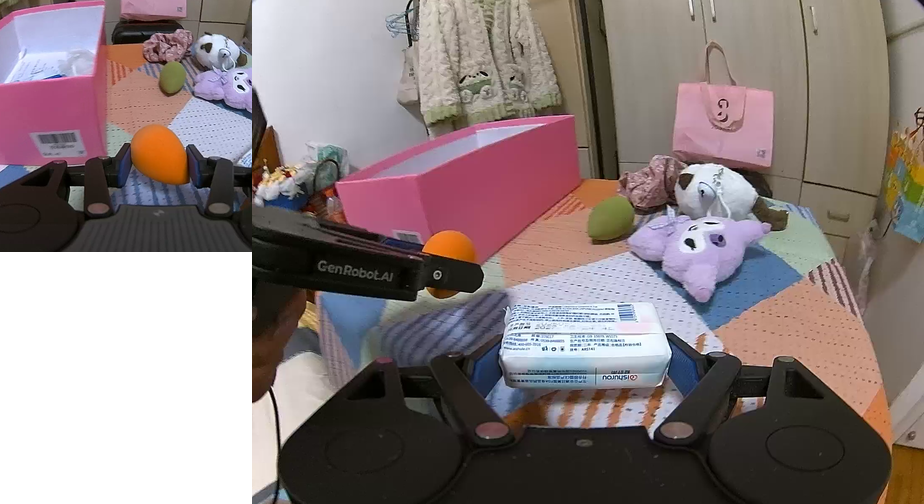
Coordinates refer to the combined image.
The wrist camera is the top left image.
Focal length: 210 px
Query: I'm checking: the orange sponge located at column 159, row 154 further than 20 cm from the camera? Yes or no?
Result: no
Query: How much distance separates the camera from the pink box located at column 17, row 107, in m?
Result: 0.157 m
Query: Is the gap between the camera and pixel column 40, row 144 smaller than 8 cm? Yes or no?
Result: no
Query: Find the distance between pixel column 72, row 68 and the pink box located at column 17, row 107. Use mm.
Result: 148 mm
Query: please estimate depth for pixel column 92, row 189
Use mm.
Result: 80 mm
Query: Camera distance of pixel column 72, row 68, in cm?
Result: 28.7 cm
